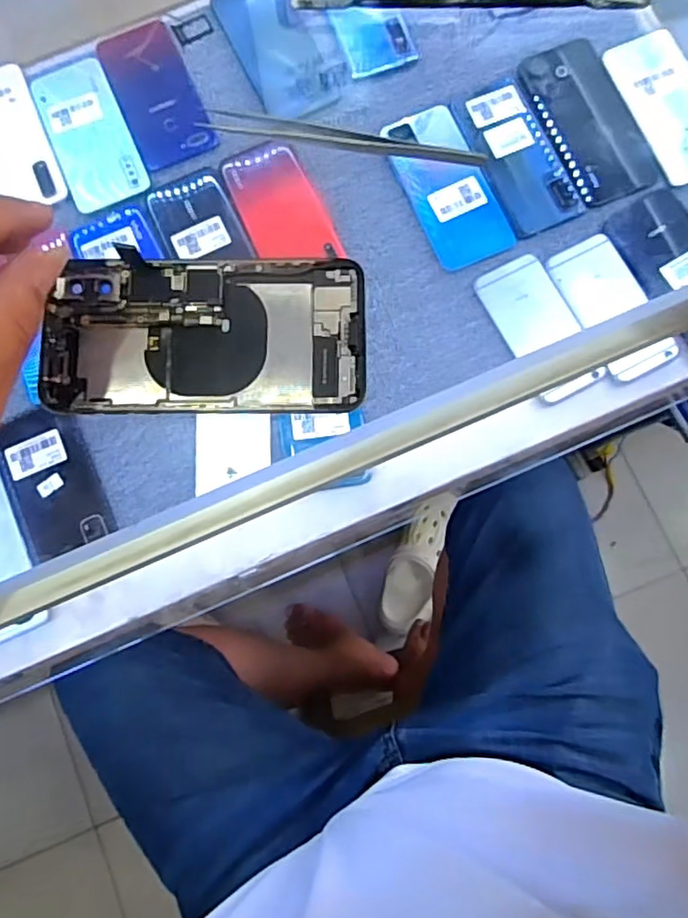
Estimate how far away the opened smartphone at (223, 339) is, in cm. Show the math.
Opposite edges: (42, 330), (365, 330)
Physical size across the view: about 14.3 cm
Size in the image = 365 - 42 = 323 px
Focal length: about 610 px
Distance from the camera = focal length * physical size / size in the image = 610 * 14.3 / 323 = 27.0 cm
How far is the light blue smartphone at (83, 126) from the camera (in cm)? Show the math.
Opposite edges: (60, 67), (117, 204)
Physical size across the view: about 14.3 cm
Size in the image = sqrt((117 - 60)^2 + (204 - 67)^2) = 148 px
Distance from the camera = focal length * physical size / size in the image = 610 * 14.3 / 148 = 58.9 cm
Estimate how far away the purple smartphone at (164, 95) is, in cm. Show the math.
Opposite edges: (128, 29), (185, 161)
Physical size across the view: about 14.0 cm
Size in the image = sqrt((185 - 128)^2 + (161 - 29)^2) = 144 px
Distance from the camera = focal length * physical size / size in the image = 610 * 14.0 / 144 = 59.3 cm
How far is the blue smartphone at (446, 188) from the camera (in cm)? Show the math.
Opposite edges: (410, 115), (483, 261)
Physical size across the view: about 15.4 cm
Size in the image = sqrt((483 - 410)^2 + (261 - 115)^2) = 163 px
Distance from the camera = focal length * physical size / size in the image = 610 * 15.4 / 163 = 57.6 cm
